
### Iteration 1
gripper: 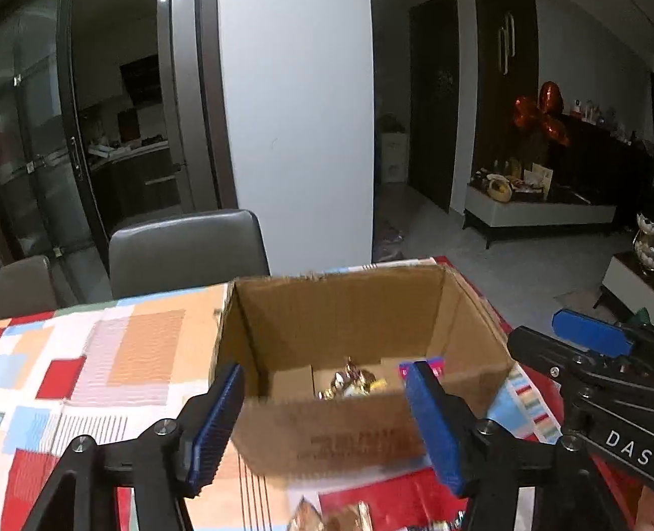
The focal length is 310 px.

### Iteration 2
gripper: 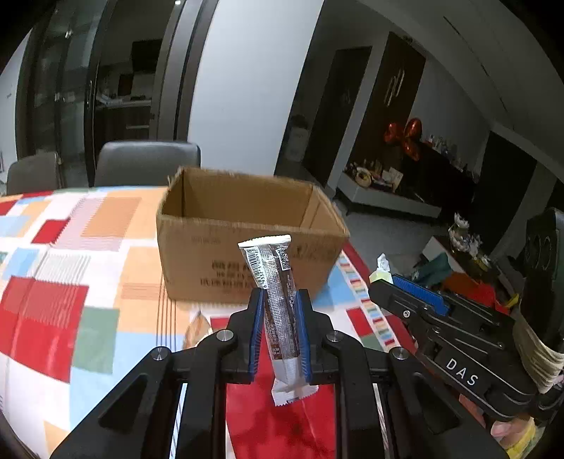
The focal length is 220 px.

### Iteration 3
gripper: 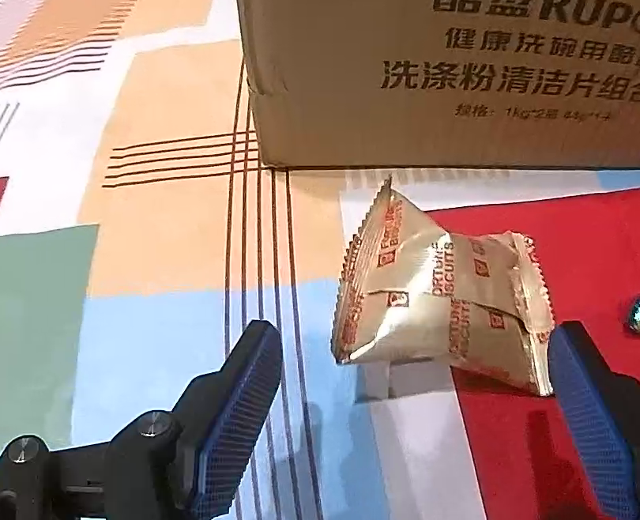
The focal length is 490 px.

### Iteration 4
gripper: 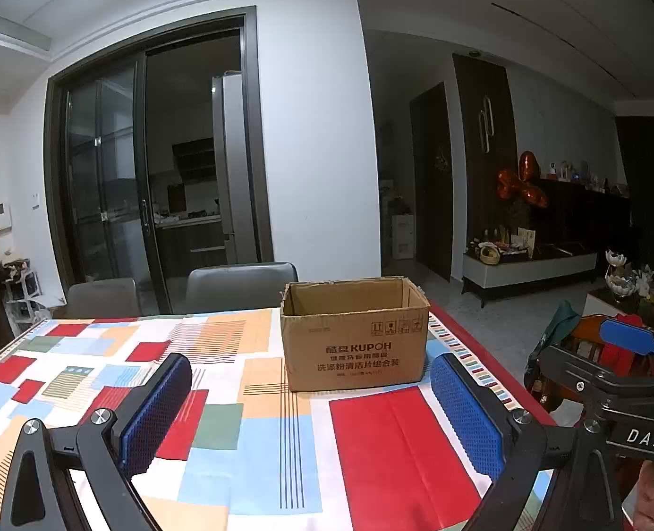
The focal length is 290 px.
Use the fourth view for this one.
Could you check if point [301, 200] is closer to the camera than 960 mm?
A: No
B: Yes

A: No

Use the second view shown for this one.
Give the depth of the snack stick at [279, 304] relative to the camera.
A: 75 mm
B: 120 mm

B: 120 mm

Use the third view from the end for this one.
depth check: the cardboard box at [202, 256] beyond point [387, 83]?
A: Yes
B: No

B: No

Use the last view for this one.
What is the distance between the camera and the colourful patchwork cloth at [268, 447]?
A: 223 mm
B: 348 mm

B: 348 mm

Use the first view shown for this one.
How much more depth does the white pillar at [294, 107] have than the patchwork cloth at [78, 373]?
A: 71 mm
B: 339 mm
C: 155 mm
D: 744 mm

D: 744 mm

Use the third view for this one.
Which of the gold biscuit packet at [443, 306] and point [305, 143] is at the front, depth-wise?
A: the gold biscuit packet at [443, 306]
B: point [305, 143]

A: the gold biscuit packet at [443, 306]

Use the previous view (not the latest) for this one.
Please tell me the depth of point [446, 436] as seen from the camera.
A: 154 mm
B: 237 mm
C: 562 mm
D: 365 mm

A: 154 mm

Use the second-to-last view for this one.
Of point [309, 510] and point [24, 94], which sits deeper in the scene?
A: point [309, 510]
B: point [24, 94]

B: point [24, 94]

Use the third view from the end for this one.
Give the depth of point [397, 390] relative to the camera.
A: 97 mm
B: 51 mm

B: 51 mm

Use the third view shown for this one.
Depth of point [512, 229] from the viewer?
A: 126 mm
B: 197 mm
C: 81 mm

B: 197 mm

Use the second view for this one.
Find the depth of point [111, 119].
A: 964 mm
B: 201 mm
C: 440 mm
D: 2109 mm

D: 2109 mm

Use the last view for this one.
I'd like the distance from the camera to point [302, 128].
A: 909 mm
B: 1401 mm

B: 1401 mm

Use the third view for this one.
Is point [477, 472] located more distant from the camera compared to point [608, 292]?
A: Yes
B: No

B: No

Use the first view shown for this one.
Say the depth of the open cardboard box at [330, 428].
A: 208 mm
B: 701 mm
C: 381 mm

A: 208 mm

